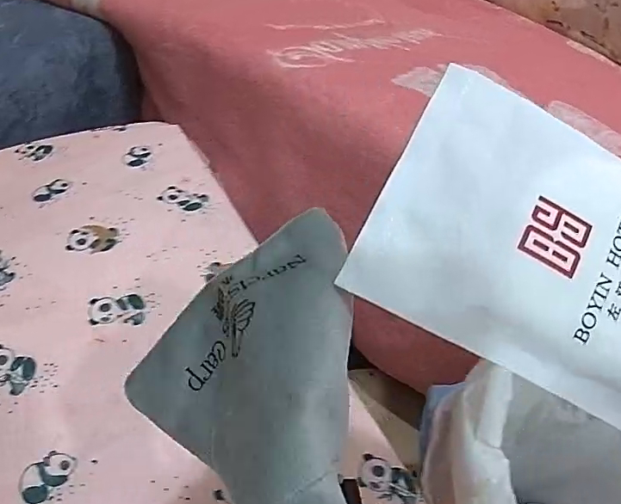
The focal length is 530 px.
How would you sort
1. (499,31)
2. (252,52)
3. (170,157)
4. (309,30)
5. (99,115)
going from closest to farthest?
(170,157) < (252,52) < (309,30) < (99,115) < (499,31)

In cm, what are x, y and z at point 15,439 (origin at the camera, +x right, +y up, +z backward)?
(-15.3, -9.0, -22.9)

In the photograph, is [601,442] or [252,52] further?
[252,52]

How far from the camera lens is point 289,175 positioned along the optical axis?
1.767 feet

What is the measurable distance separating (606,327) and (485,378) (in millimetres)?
186

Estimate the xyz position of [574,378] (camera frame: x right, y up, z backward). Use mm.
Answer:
(62, -27, -111)

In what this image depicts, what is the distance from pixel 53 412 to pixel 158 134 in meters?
0.28

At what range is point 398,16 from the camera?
70.4 cm

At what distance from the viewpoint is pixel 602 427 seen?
14.94 inches

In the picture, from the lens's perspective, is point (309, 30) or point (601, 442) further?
point (309, 30)

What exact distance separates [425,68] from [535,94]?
0.15 metres

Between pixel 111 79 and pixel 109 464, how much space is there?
2.028ft

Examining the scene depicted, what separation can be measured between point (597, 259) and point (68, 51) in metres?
0.71

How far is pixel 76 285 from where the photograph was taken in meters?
0.31

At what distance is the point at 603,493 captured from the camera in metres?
0.39

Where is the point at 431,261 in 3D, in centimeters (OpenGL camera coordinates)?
(2.7, -0.2, -11.8)

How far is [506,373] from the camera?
284 mm

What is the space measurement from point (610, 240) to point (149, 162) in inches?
14.67

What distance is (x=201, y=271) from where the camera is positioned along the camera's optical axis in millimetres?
338

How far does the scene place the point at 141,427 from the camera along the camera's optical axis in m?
0.25

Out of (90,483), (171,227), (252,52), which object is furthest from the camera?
(252,52)

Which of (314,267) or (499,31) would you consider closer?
(314,267)

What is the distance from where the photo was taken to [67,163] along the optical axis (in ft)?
1.32
